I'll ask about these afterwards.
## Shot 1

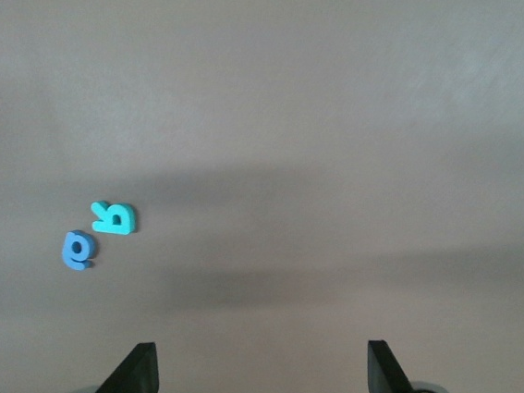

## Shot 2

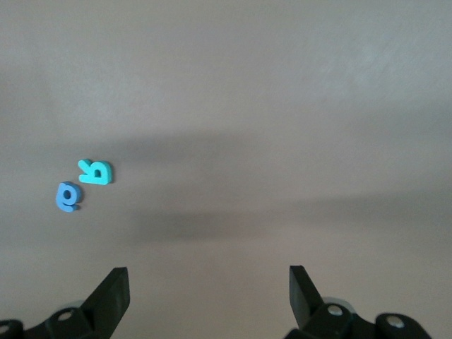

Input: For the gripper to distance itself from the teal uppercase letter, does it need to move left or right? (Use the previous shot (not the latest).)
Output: right
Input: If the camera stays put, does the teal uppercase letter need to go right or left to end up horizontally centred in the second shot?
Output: right
